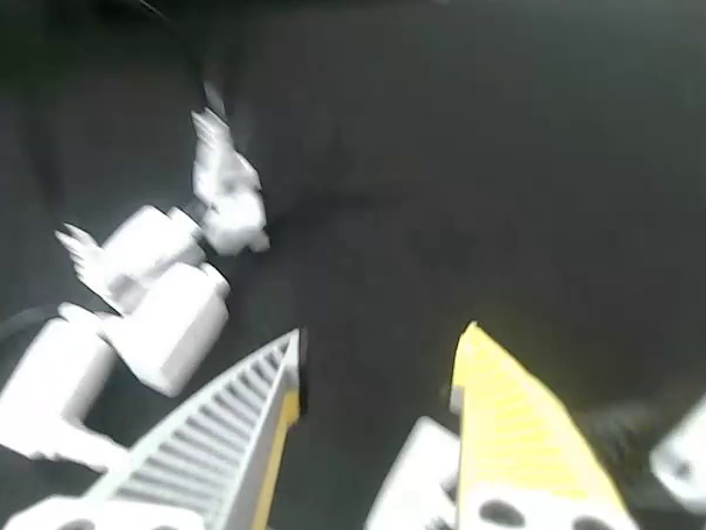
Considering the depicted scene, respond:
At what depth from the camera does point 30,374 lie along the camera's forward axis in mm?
199

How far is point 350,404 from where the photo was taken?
236 millimetres

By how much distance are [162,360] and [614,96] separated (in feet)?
1.155

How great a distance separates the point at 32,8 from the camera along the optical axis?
0.367 m

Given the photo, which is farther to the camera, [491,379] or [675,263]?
[675,263]

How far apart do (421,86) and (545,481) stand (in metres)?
0.333

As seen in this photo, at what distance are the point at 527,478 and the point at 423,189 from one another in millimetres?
246

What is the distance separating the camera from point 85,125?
32.8 centimetres

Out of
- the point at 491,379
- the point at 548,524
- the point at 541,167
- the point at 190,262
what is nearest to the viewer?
the point at 548,524

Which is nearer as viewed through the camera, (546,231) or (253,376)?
(253,376)

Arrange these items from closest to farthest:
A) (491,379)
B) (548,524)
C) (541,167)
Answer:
(548,524) < (491,379) < (541,167)

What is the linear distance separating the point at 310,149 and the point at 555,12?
0.267 metres

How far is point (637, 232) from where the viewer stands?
1.018ft

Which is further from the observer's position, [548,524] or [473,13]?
[473,13]

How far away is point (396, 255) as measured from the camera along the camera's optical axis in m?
0.286

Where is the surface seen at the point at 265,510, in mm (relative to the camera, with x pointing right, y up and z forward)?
(-16, -43, 94)

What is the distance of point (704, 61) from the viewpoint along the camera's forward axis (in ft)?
1.381

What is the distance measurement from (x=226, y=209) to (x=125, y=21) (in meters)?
0.234

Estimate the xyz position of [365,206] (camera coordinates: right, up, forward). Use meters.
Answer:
(0.007, 0.034, 0.305)

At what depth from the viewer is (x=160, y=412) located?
0.226 meters

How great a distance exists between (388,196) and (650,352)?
0.511 ft

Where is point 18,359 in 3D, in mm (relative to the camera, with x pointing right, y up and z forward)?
(-151, -43, 235)

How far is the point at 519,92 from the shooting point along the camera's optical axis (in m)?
0.378
